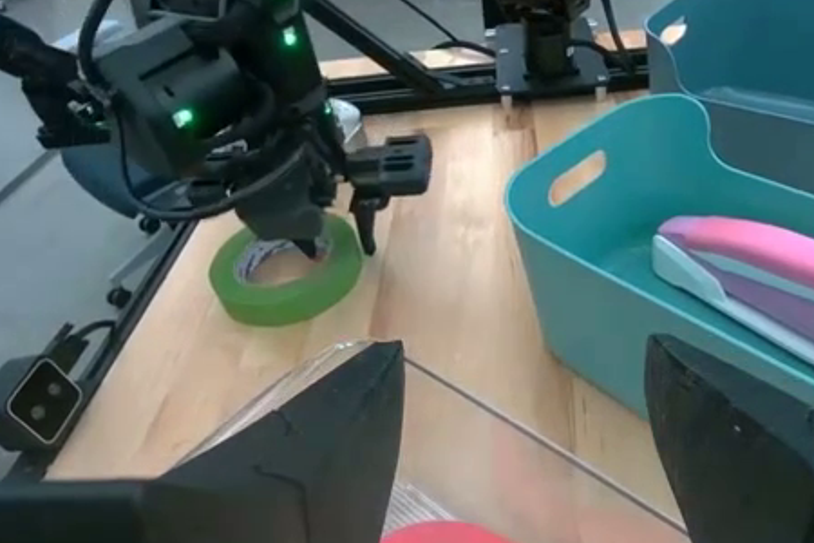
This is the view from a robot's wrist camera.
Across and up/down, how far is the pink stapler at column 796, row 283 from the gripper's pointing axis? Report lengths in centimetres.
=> Right 17.8 centimeters / down 7.7 centimeters
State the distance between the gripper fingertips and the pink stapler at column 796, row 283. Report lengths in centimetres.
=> 29.3 centimeters
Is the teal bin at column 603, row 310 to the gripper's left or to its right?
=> Right
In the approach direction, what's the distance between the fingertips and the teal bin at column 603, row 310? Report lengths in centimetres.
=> 17.4 centimeters
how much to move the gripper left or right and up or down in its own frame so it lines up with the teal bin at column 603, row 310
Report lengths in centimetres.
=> Right 5.5 centimeters / down 7.3 centimeters
